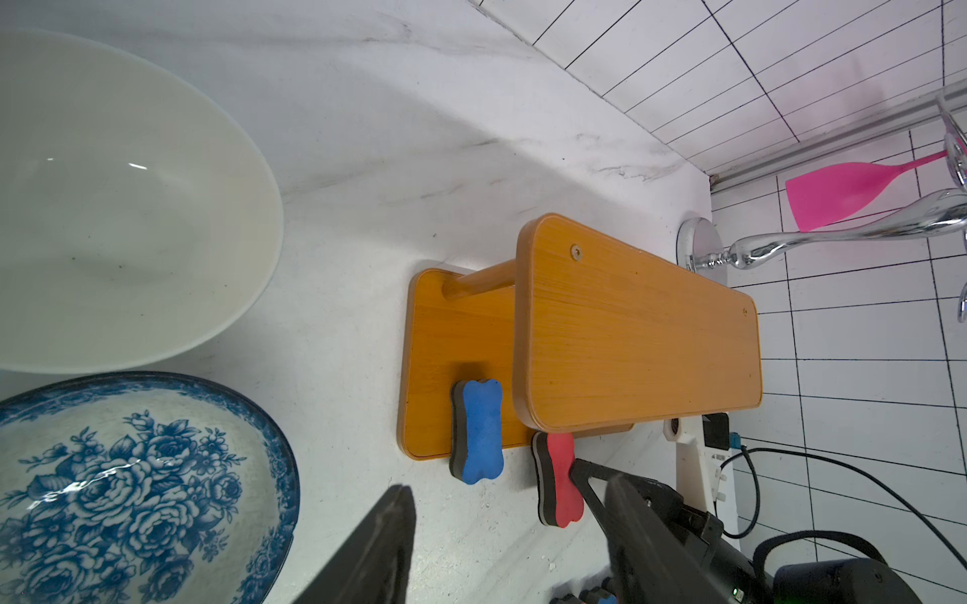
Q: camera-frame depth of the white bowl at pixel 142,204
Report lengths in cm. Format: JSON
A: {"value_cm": 17.7}
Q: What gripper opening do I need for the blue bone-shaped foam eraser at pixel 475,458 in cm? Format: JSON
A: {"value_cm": 3.7}
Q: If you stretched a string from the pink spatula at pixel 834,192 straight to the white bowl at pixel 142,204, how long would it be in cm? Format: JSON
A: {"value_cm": 75.5}
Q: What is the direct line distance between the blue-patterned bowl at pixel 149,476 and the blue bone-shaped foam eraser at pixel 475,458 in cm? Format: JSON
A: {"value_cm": 17.8}
